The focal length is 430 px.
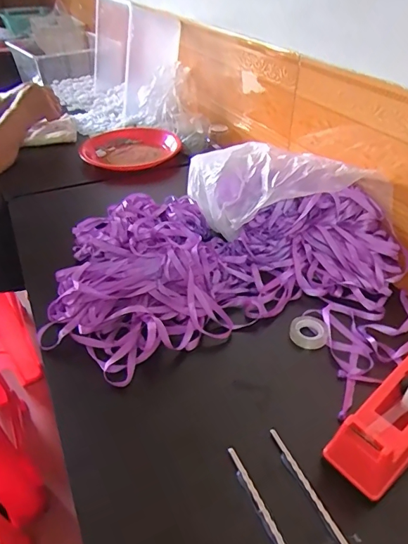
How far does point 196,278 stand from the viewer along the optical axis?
0.609 meters

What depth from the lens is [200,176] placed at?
0.764 metres

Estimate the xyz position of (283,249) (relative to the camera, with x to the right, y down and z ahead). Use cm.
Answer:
(12.5, -3.5, 67.8)

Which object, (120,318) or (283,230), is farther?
(283,230)

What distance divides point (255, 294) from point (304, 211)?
0.520 ft

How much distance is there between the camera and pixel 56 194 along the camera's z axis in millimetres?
934

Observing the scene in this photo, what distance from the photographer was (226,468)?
41.7 cm

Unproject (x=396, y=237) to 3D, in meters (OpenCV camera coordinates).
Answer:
(0.290, -0.051, 0.654)

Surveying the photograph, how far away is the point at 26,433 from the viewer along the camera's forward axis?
1394 mm

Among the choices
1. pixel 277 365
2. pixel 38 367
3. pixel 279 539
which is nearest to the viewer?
pixel 279 539

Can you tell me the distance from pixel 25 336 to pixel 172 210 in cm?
99.9

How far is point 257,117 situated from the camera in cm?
136.0

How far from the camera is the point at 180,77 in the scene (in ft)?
3.839

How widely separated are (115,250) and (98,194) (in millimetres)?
355

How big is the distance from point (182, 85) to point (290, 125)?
0.469 metres

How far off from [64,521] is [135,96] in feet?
3.863

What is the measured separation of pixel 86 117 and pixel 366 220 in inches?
38.07

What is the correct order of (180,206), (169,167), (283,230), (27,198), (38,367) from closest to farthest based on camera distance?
1. (283,230)
2. (180,206)
3. (27,198)
4. (169,167)
5. (38,367)

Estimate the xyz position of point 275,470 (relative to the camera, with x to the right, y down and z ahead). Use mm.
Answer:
(70, 194, 423)

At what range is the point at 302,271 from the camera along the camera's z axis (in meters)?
0.648

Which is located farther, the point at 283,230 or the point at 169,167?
the point at 169,167

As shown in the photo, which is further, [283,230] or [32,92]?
[32,92]

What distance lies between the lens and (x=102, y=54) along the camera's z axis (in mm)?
1395
